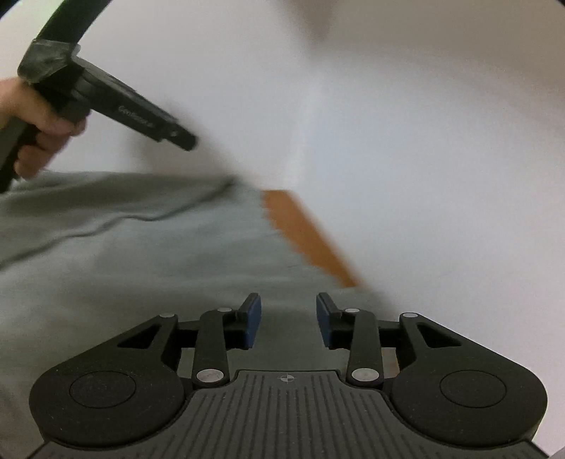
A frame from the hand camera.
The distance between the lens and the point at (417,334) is 7.2 cm.
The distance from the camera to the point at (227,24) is 20.9 cm.
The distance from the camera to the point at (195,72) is 23.5 cm.
